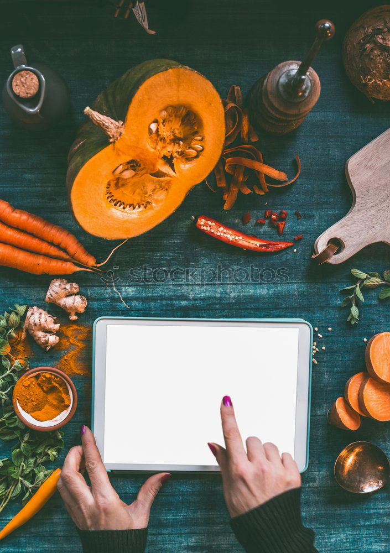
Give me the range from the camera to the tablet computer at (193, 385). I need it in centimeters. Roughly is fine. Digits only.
62
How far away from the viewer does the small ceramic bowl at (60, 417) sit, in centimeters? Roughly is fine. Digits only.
60
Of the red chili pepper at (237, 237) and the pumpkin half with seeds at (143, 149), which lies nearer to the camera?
pumpkin half with seeds
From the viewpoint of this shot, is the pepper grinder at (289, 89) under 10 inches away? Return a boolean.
false
